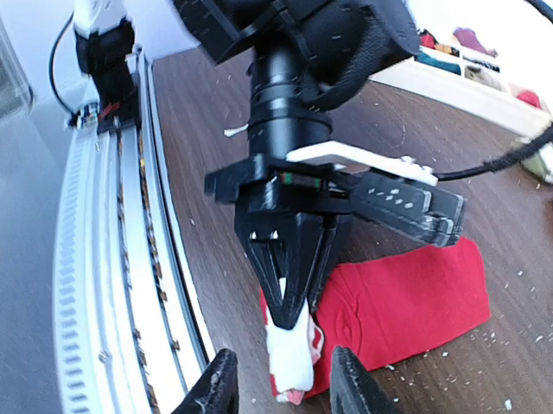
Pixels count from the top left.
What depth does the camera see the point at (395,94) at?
The point at (395,94) appears at a camera distance of 396 millimeters.
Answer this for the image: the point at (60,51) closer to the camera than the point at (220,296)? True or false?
False.
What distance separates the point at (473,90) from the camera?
The range from the camera to the point at (473,90) is 345 millimeters.
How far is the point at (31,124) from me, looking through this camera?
The depth of the point at (31,124) is 414 millimeters.
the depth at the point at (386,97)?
Along the camera's viewing axis, the point at (386,97) is 390 millimeters out.
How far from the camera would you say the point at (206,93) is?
The point at (206,93) has a depth from the camera of 409 millimeters.
